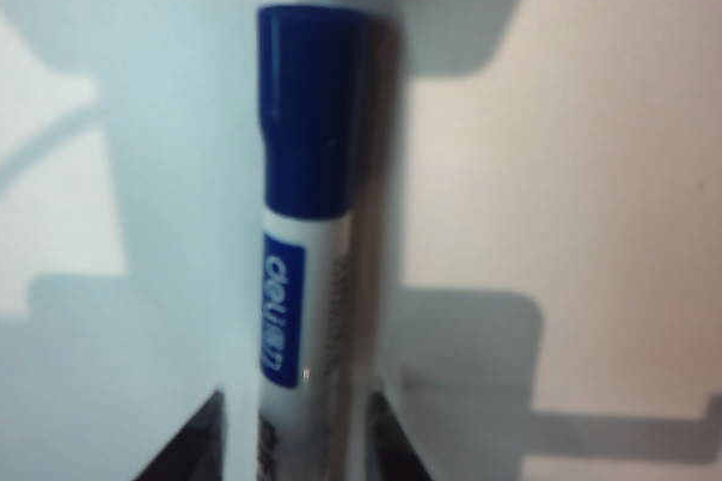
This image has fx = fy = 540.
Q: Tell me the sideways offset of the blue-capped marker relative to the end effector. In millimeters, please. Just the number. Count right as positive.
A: 4
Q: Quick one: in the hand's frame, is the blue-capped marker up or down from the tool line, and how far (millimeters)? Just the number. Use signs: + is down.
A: -61
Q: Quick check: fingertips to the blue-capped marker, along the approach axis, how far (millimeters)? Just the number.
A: 11
